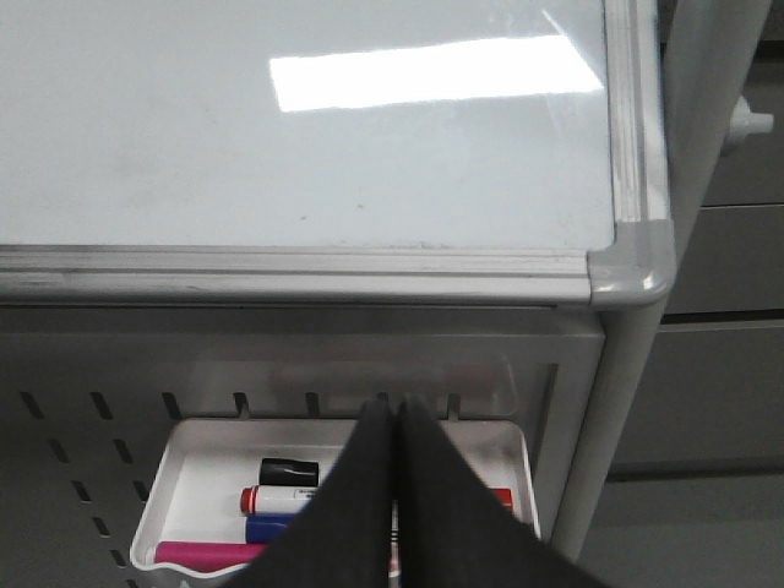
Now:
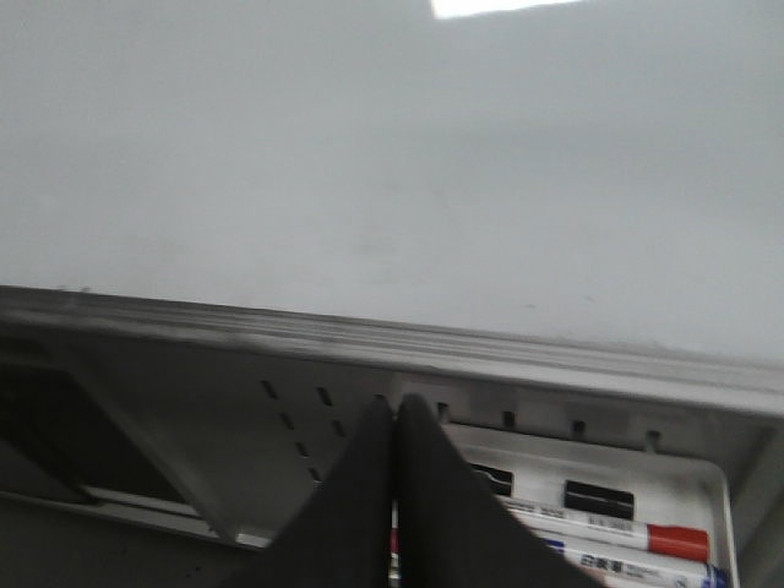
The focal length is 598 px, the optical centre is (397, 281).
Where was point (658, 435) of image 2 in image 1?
[459, 399]
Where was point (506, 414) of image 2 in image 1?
[308, 396]
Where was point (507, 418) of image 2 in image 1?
[310, 401]
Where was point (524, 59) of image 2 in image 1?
out of view
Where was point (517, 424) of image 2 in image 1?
[320, 408]
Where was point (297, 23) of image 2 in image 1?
out of view
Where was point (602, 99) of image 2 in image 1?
[356, 23]
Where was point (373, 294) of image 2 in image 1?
[127, 219]
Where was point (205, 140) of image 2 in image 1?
out of view
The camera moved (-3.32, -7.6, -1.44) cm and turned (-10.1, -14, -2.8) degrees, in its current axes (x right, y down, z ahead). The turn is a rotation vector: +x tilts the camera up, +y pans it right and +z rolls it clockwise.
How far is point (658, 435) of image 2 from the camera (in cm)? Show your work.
Same point in image 1: (459, 399)
Lens distortion: small
Without the rotation = (459, 399) rotated by (10.1, 14, 2.8) degrees = (608, 302)
Disparity in y = 302 − 435 = -133 px
Pixels from centre = 302 − 281 = 21 px
Depth = (focal length × move down − pixels from centre × move ahead) ÷ disparity = (598 × (-7.6) − 21 × (-1.44)) ÷ (-133) = (-4544.8 − (-30.24)) ÷ (-133) = -4514.56 ÷ (-133) = 33.9 cm
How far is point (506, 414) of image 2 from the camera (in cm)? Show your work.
Same point in image 1: (308, 396)
Lens distortion: small
Without the rotation = (308, 396) rotated by (10.1, 14, 2.8) degrees = (453, 288)
Disparity in y = 288 − 414 = -126 px
Pixels from centre = 288 − 281 = 7 px
Depth = (focal length × move down − pixels from centre × move ahead) ÷ disparity = (598 × (-7.6) − 7 × (-1.44)) ÷ (-126) = (-4544.8 − (-10.08)) ÷ (-126) = -4534.72 ÷ (-126) = 36.0 cm
